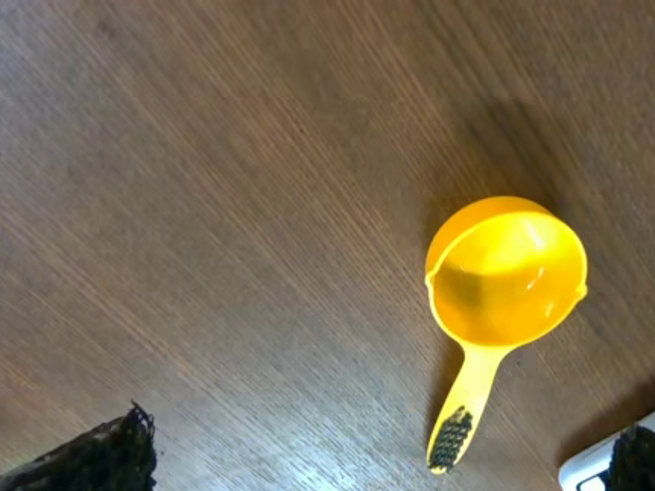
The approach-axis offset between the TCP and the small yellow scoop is 13.4 cm.
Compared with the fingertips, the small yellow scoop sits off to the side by 5.3 cm to the right.
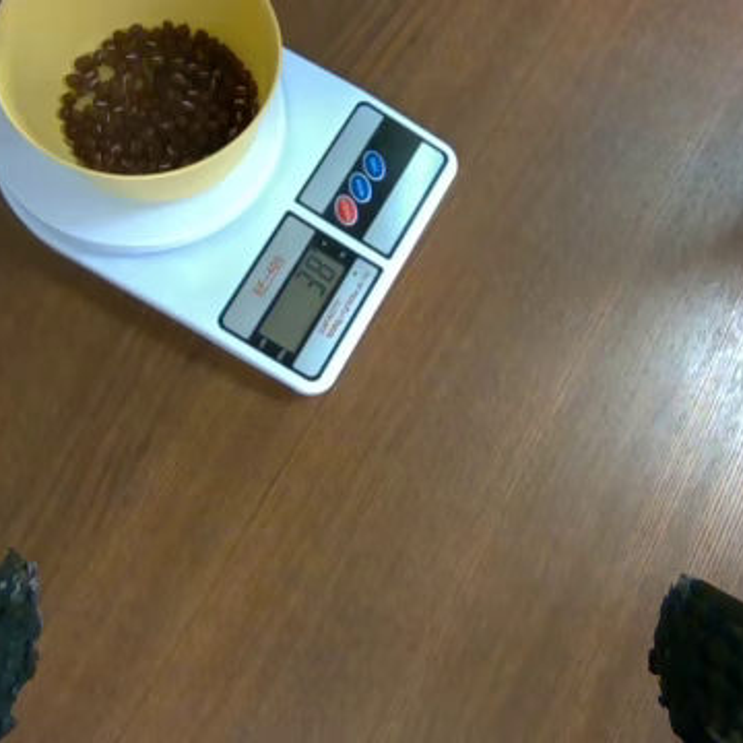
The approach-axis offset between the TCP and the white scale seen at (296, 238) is 25.6 cm.
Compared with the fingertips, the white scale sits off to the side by 3.0 cm to the left.
